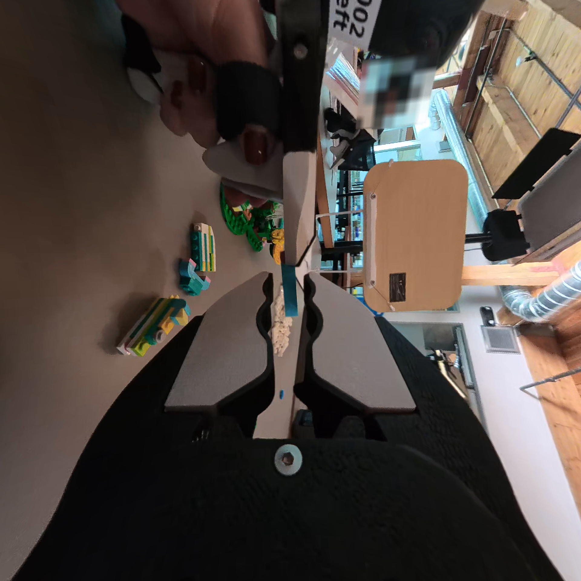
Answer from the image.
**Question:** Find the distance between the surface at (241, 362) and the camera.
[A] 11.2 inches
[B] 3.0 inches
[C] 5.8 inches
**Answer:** B

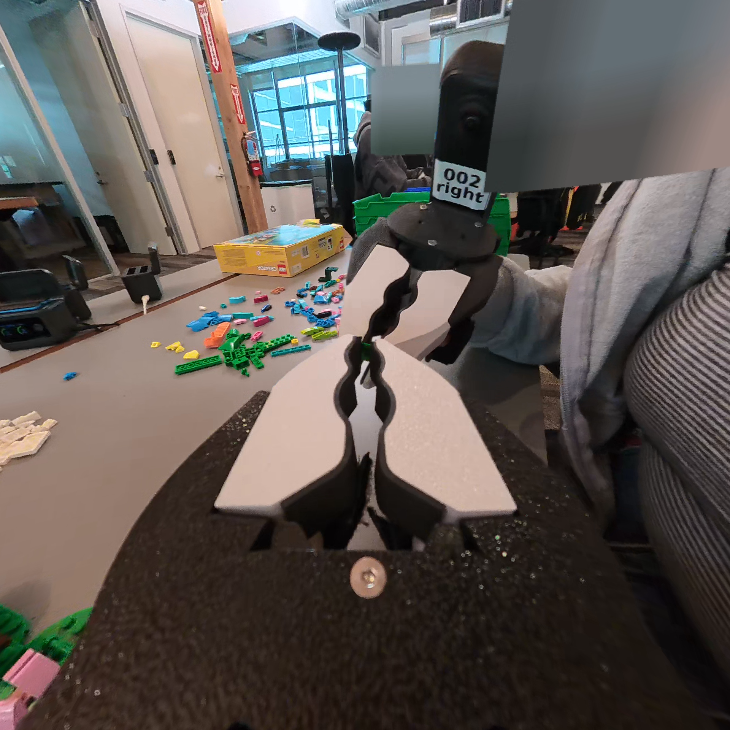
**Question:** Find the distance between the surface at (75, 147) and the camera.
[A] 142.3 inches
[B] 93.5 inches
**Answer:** A

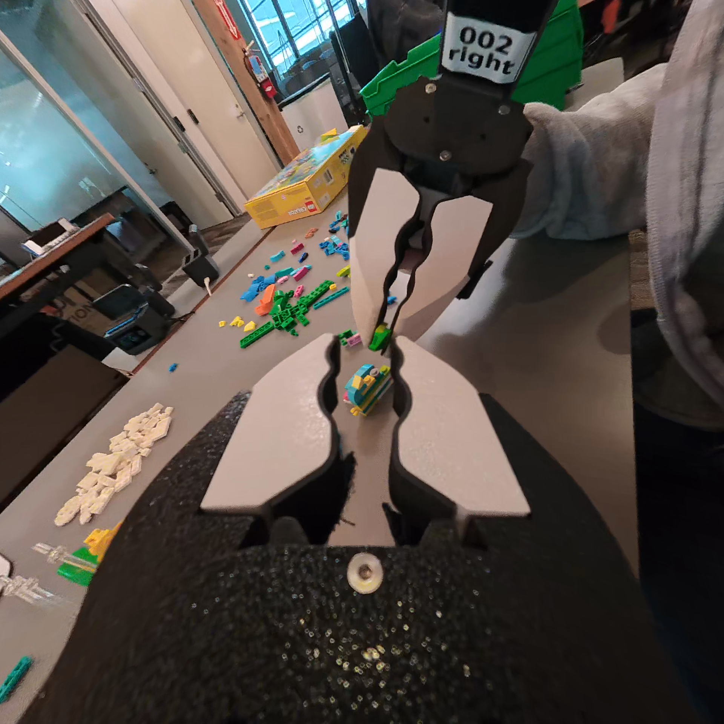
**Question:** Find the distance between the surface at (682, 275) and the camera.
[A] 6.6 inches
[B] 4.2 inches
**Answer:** A

